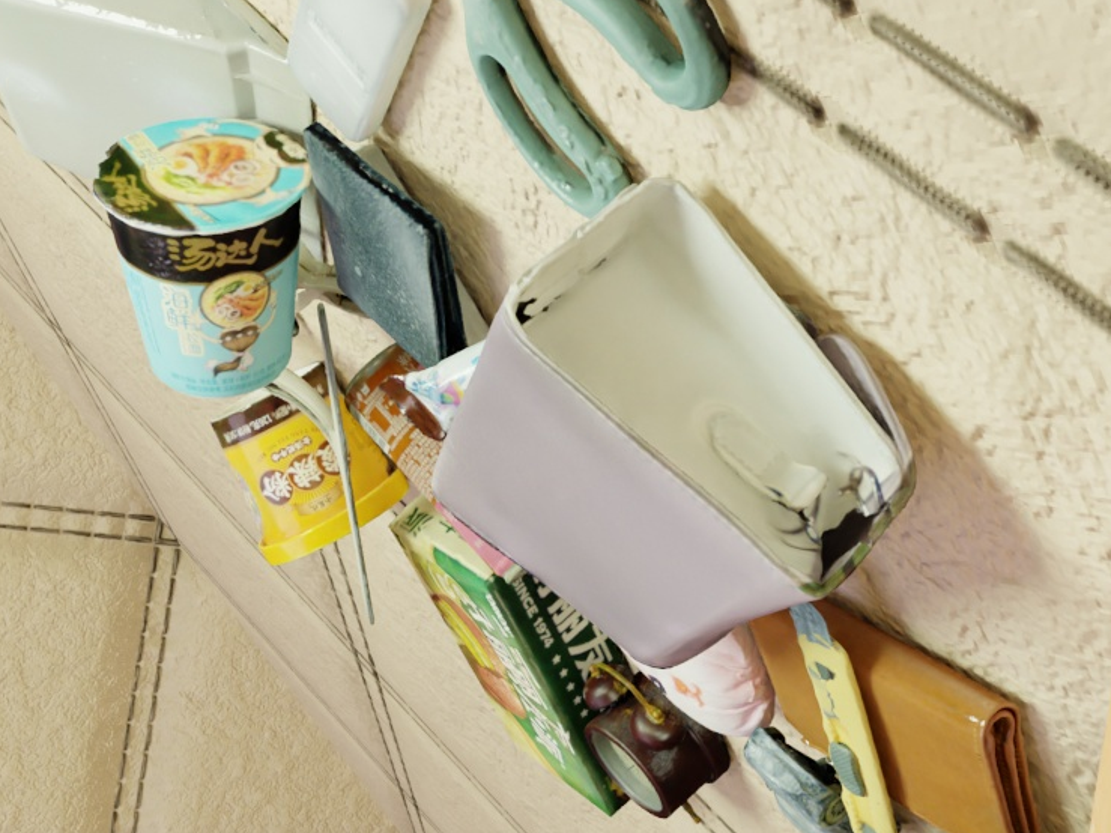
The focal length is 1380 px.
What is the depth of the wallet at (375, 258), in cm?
67.8
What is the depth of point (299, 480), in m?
0.950
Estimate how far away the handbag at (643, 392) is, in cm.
53.2
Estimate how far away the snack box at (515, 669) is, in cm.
92.3
